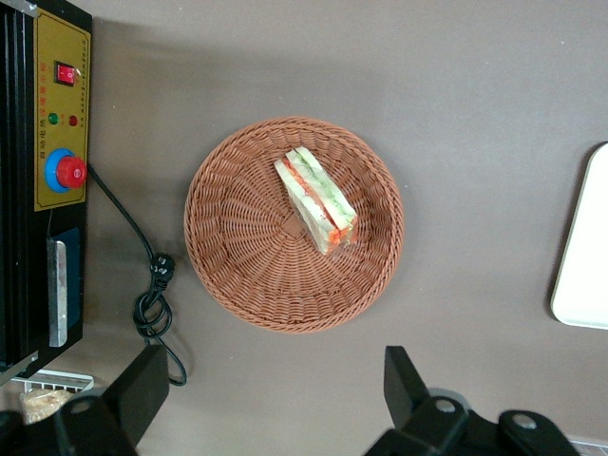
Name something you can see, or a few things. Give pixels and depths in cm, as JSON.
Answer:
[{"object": "basket", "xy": [237, 275], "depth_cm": 54.7}]

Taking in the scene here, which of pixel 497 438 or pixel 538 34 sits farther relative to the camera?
pixel 538 34

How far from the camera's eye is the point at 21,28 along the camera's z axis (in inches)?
15.22

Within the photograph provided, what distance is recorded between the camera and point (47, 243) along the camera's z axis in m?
0.474

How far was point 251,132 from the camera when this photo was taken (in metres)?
0.463

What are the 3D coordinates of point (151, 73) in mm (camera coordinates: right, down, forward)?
(-217, -223, 511)

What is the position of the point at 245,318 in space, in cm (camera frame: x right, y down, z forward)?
(-8.7, 12.2, 52.3)

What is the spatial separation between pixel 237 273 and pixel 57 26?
376mm

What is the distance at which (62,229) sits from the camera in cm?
50.4

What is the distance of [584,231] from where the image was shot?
1.679ft

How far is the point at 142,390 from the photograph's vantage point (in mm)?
124

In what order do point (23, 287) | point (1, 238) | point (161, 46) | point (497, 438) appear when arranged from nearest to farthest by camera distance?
point (497, 438), point (1, 238), point (23, 287), point (161, 46)

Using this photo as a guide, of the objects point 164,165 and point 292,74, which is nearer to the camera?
point 292,74

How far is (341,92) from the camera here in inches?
19.68

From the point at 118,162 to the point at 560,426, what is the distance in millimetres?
796

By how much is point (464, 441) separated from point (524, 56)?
20.99 inches

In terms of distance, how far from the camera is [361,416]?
23.80 inches

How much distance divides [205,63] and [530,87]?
0.437 metres
